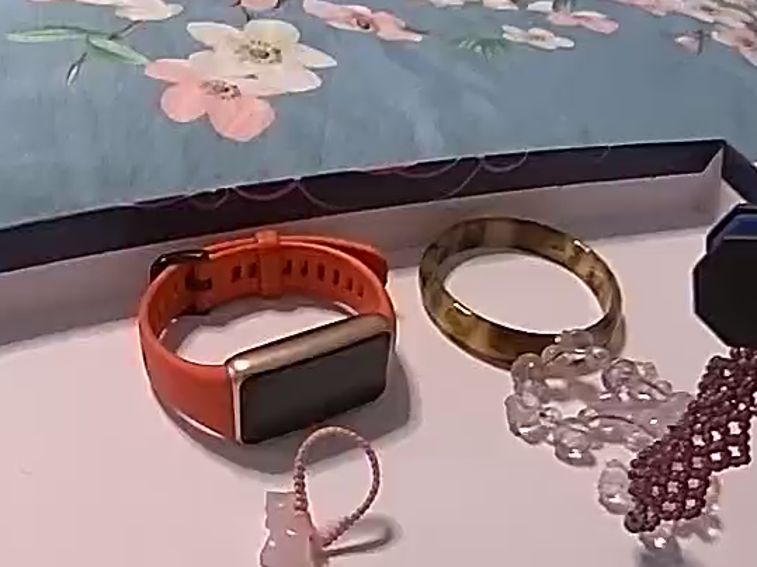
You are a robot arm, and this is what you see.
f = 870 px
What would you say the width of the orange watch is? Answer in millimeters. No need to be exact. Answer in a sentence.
It's about 66 mm across.
